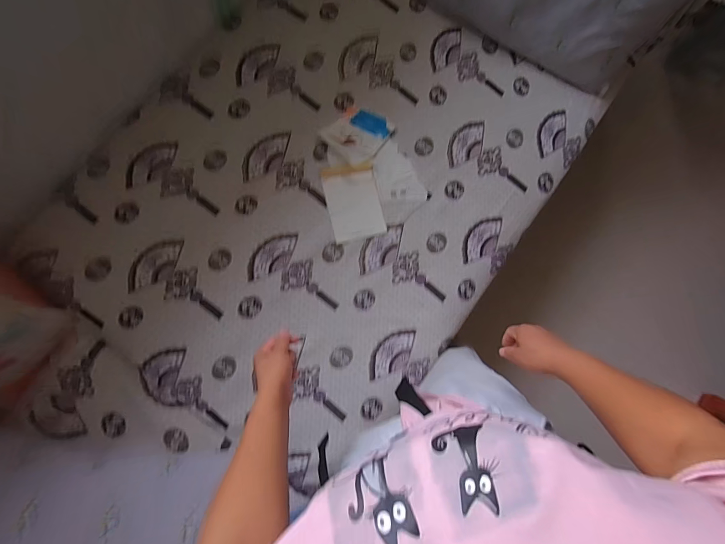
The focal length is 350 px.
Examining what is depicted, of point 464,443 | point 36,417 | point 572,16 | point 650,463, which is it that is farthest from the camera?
point 572,16

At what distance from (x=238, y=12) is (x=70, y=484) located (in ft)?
3.590

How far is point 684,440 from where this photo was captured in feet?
0.982

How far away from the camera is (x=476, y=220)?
87.1 cm

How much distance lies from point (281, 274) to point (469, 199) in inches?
19.53

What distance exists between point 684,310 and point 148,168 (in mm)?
1950

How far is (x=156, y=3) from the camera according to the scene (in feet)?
2.532

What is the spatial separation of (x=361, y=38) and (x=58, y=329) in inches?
38.91

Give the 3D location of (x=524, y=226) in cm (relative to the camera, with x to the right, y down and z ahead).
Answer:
(40.9, -11.6, 89.2)

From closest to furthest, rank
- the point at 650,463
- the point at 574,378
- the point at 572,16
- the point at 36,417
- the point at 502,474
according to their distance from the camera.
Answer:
1. the point at 502,474
2. the point at 650,463
3. the point at 574,378
4. the point at 36,417
5. the point at 572,16

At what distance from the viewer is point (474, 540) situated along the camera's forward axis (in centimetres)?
19.7

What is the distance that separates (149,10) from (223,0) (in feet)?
0.644

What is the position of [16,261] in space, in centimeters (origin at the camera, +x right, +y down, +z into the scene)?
(-75.6, -2.3, 77.1)

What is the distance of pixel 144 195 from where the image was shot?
817 mm

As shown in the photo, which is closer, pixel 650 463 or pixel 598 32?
pixel 650 463

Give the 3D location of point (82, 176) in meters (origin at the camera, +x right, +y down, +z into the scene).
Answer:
(-0.640, -0.218, 0.806)

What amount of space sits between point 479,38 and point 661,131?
938 mm

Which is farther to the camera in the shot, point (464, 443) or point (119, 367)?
point (119, 367)

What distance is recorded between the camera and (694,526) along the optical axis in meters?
0.153

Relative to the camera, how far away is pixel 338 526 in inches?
9.07

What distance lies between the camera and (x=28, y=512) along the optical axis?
23.42 inches

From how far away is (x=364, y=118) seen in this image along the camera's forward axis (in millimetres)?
883

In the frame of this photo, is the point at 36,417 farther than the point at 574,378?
Yes
